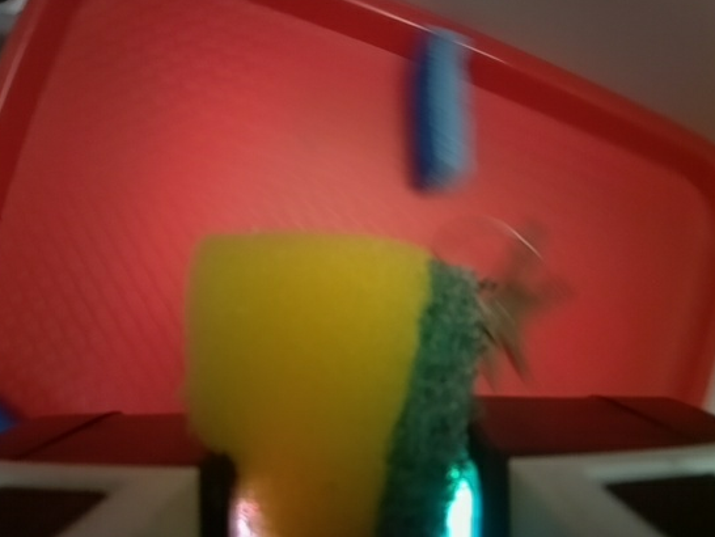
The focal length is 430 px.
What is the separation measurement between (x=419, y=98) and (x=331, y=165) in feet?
0.191

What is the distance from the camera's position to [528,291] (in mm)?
250

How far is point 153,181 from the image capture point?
21.6 cm

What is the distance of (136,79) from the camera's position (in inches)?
8.45

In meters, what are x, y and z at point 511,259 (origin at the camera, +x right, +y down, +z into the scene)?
(0.088, -0.005, 0.249)

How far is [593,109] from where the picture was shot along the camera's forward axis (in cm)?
24.7

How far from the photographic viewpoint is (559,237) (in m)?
0.255

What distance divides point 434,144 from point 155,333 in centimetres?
17.4

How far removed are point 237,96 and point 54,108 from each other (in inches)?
3.71

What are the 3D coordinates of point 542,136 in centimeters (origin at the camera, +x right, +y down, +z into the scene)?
(10.8, -7.7, 25.4)

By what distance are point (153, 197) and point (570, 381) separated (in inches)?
10.08

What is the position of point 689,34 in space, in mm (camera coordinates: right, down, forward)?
(210, -148, 258)

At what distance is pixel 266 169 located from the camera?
22.6 centimetres

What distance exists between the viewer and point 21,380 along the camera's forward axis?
0.669 ft

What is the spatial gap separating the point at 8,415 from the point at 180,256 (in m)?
0.120

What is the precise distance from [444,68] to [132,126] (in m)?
0.163

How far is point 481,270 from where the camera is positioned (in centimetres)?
24.6

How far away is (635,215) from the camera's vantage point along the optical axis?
10.39 inches
